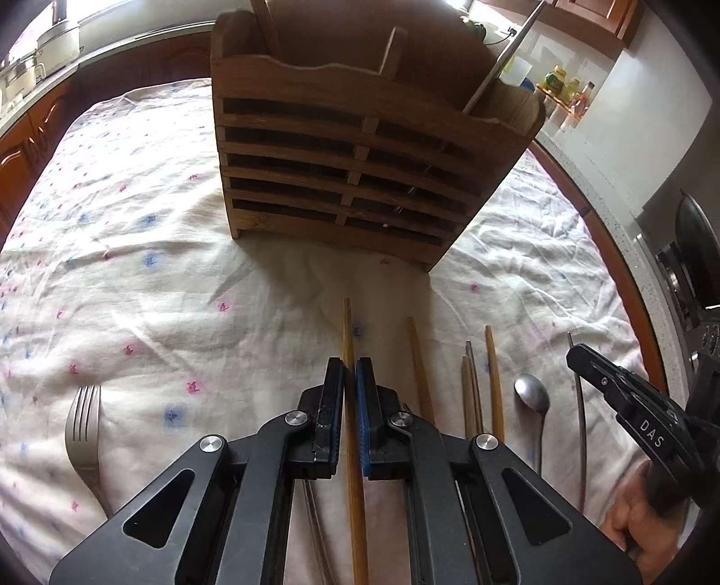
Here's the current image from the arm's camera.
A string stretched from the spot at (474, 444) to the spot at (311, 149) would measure 131 mm.
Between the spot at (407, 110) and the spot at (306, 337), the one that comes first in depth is the spot at (407, 110).
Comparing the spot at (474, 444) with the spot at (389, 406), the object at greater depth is the spot at (389, 406).
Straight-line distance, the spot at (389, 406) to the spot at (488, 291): 153 mm.
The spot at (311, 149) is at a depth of 115 mm.
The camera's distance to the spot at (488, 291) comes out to 197 mm.
